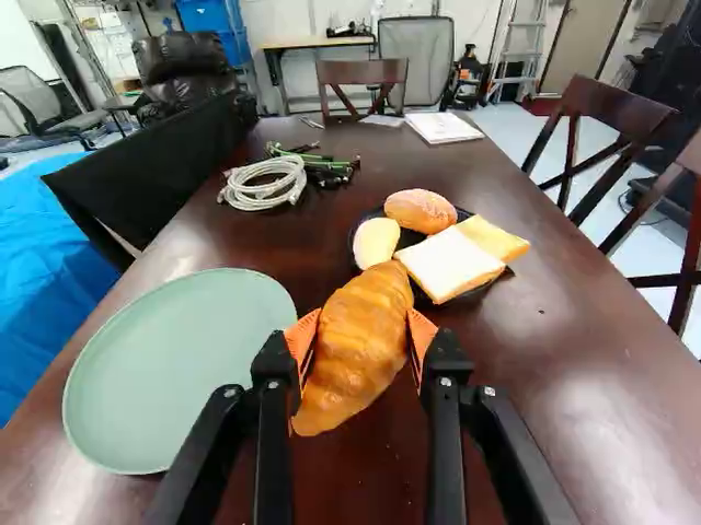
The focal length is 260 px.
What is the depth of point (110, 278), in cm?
88.4
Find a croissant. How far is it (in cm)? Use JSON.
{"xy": [356, 354], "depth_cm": 15.1}
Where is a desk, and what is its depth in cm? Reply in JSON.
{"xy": [592, 428], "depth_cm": 25.2}
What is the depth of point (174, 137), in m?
0.648
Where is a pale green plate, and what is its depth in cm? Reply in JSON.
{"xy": [175, 366], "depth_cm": 30.2}
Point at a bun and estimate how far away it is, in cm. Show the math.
Location: (421, 211)
Edges: (386, 200), (456, 221)
Size in the image = sqrt((456 - 386)^2 + (221 - 200)^2) = 73 px
Actual size: about 12.7 cm
Distance = focal length * actual size / size in the image = 260 * 12.7 / 73 = 45.2 cm
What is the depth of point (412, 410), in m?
0.269
